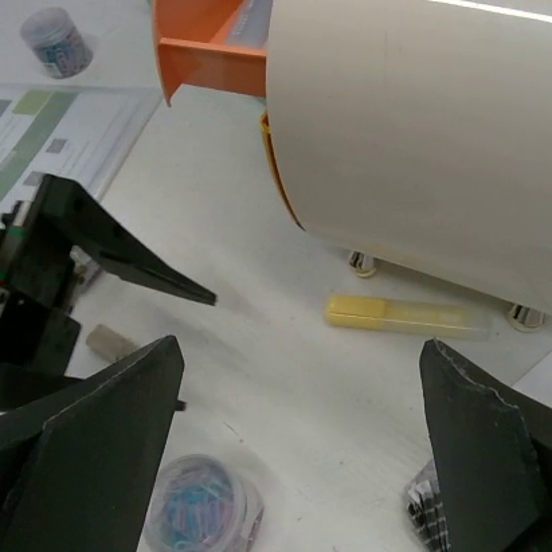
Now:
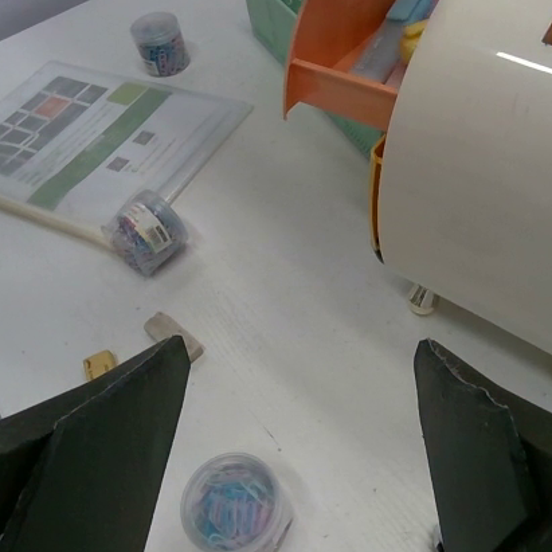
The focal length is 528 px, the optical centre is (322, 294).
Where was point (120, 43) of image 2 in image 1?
[17, 50]
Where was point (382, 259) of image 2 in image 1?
[304, 229]
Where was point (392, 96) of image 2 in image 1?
[263, 58]
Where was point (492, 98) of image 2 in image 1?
[360, 38]
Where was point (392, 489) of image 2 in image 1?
[359, 459]
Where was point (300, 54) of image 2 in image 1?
[167, 32]
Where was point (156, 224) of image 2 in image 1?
hidden
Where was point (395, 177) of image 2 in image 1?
[287, 142]
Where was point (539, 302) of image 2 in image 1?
[460, 245]
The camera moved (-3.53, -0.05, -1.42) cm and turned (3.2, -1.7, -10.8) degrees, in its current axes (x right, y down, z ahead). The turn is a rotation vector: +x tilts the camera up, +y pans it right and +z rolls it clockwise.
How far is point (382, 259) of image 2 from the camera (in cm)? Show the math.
Same point in image 1: (304, 229)
Lens distortion: small
Corrected for the turn = (304, 229) rotated by (-3.2, 1.7, 10.8) degrees = (329, 258)
Shift in x = 329 − 382 = -53 px
Pixels from centre = 329 − 322 = 7 px
Depth = (focal length × move right − pixels from centre × move ahead) ÷ shift = (528 × (-3.53) − 7 × (-1.42)) ÷ (-53) = (-1863.84 − (-9.94)) ÷ (-53) = -1853.9 ÷ (-53) = 35.0 cm
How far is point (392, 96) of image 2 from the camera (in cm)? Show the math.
Same point in image 1: (263, 58)
Lens distortion: small
Corrected for the turn = (263, 58) rotated by (-3.2, 1.7, 10.8) degrees = (321, 88)
Shift in x = 321 − 392 = -71 px
Pixels from centre = 321 − 322 = -1 px
Depth = (focal length × move right − pixels from centre × move ahead) ÷ shift = (528 × (-3.53) − (-1) × (-1.42)) ÷ (-71) = (-1863.84 − 1.42) ÷ (-71) = -1865.26 ÷ (-71) = 26.3 cm
